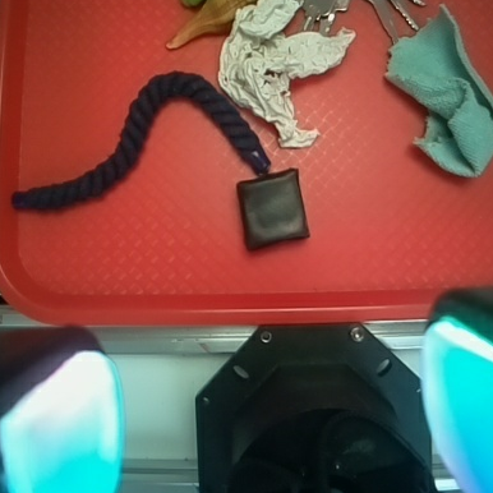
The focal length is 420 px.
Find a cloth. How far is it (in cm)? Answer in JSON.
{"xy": [261, 58], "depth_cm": 29.0}
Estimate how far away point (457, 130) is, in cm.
26.5
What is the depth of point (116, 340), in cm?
28.5
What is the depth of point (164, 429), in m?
0.282
